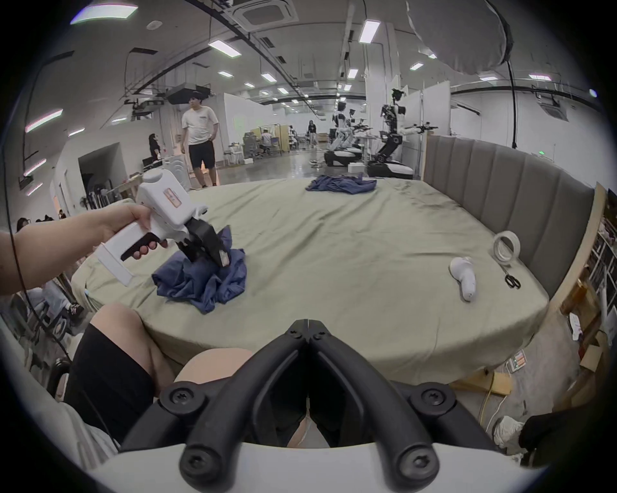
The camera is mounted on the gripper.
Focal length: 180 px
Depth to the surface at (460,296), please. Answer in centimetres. 29.8 cm
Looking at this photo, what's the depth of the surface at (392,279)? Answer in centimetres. 36.6 cm
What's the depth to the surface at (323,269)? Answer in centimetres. 40.6 cm
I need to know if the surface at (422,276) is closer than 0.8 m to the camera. yep
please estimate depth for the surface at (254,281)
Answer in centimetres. 38.0 cm
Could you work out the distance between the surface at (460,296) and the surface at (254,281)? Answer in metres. 0.456 m
